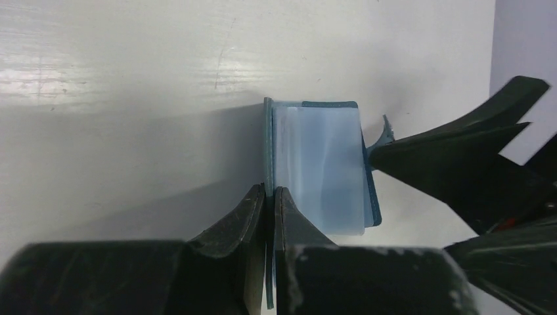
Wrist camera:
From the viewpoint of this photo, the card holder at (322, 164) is 20.5 centimetres away.
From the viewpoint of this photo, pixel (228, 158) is 17.7 centimetres away.
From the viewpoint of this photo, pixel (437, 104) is 38.1 centimetres away.
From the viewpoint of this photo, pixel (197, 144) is 16.2 centimetres away.
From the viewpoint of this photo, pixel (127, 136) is 13.8 centimetres away.
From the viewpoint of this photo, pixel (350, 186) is 21.2 centimetres away.
